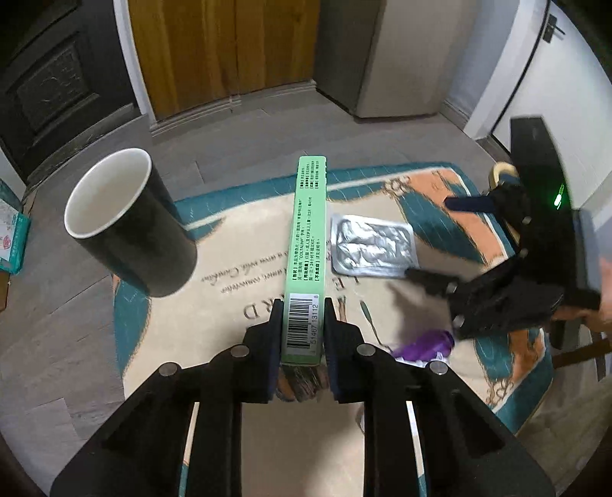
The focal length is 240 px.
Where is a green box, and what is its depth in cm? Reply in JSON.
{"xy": [305, 287], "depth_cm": 11.1}
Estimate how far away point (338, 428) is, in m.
0.15
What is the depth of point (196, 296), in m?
0.20
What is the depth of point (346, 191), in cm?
26.8
